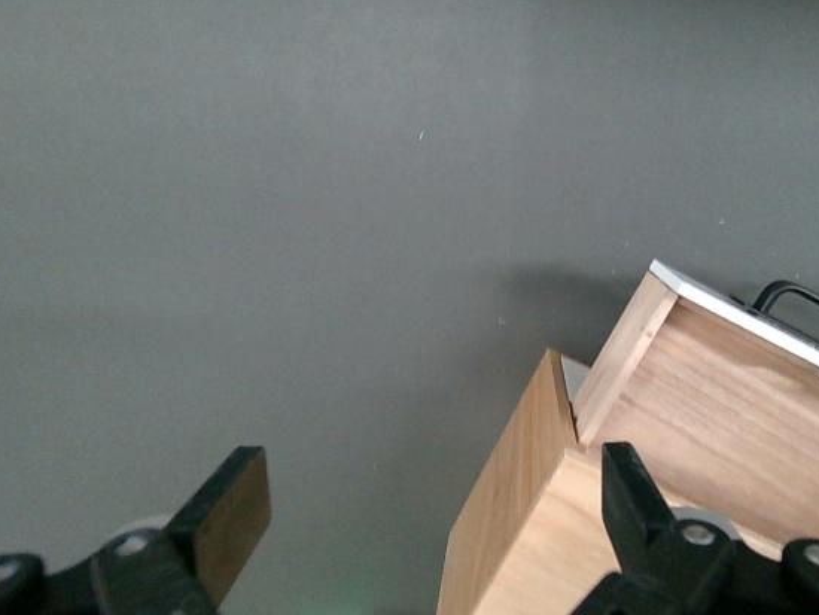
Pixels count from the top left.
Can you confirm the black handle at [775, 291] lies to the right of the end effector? Yes
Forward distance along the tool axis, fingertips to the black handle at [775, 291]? About 0.257m
